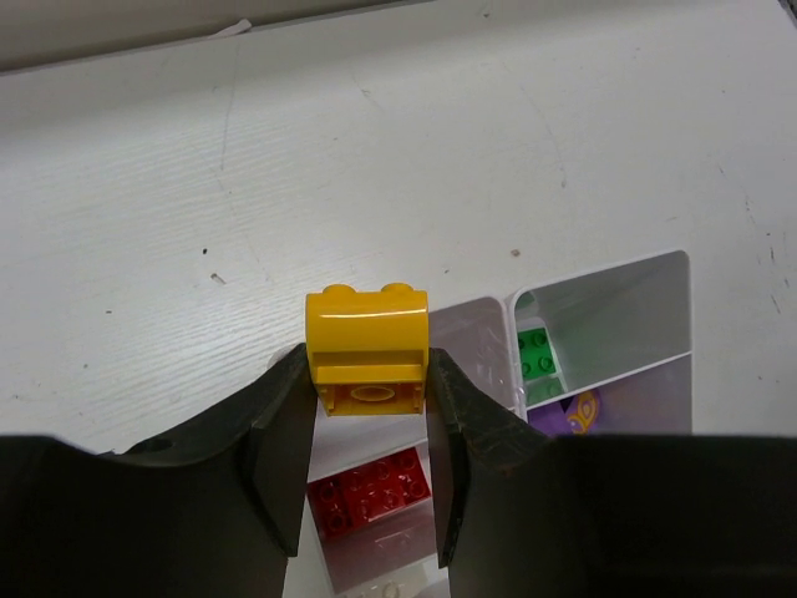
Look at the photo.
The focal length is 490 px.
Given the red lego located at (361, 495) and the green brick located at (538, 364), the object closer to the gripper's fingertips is the red lego.
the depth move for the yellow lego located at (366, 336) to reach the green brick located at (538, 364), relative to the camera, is farther
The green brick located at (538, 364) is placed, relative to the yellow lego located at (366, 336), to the right in this shot.
